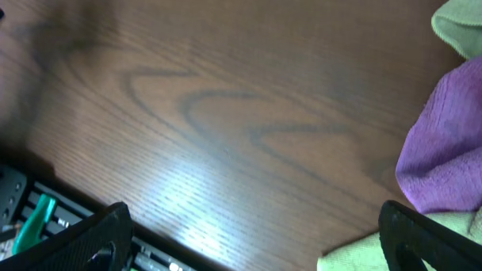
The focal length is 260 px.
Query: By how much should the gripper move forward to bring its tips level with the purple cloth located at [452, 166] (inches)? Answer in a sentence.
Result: Along the gripper's pointing direction, the purple cloth located at [452, 166] lies ahead of the fingertips by 5 inches.
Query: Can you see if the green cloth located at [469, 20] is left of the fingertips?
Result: No.
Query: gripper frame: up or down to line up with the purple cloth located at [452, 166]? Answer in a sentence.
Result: In the gripper's frame, pointing straight at the purple cloth located at [452, 166] requires the gripper to move down.
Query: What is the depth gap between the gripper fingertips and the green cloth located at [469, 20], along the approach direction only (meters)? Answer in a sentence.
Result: The approach-axis offset between the TCP and the green cloth located at [469, 20] is 0.20 meters.
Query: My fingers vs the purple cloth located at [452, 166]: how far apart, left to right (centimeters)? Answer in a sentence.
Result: Relative to the jaws, the side-to-side position of the purple cloth located at [452, 166] is 18 centimeters right.
